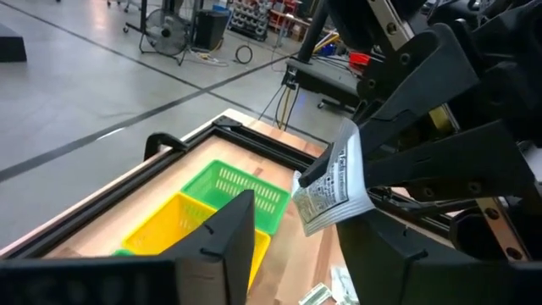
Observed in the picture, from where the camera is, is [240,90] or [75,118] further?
[240,90]

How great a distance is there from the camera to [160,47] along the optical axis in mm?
3517

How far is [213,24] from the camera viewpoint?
143.85 inches

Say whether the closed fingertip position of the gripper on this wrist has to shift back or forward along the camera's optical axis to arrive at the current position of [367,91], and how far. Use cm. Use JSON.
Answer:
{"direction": "forward", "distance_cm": 3.6}

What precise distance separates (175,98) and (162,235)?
254.0 cm

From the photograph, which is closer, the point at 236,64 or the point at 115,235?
the point at 115,235

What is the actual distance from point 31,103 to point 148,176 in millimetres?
2181

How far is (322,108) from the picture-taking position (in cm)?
358.7

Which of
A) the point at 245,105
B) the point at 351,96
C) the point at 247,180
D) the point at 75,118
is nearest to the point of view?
the point at 247,180

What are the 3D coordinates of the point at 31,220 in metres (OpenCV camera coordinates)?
(-1.109, 0.301, 1.245)

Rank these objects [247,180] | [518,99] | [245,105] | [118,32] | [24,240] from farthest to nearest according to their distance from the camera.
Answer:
[118,32] > [245,105] > [247,180] > [24,240] > [518,99]

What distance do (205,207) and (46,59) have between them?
3.142 metres

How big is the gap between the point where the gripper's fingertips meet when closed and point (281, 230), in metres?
0.384

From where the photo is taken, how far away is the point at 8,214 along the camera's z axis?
48.73 inches

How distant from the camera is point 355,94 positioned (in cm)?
91.6

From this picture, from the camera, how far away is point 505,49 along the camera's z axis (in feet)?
0.372

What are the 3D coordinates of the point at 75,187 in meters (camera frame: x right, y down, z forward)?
(-1.070, 0.176, 1.470)

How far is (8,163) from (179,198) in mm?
1698

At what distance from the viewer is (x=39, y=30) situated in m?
3.056

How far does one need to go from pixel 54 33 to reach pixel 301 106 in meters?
2.998

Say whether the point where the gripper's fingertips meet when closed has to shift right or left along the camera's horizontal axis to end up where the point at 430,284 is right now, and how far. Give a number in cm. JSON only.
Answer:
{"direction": "right", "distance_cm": 1.9}

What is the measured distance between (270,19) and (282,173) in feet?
16.625

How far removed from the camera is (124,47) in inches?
134.50

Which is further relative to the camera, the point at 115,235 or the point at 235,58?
the point at 235,58

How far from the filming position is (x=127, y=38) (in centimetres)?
374.3

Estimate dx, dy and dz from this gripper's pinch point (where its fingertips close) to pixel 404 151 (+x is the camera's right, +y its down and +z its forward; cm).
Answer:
(4.3, -2.1, 0.1)

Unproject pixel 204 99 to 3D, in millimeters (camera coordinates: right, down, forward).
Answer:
(-719, -580, 2861)
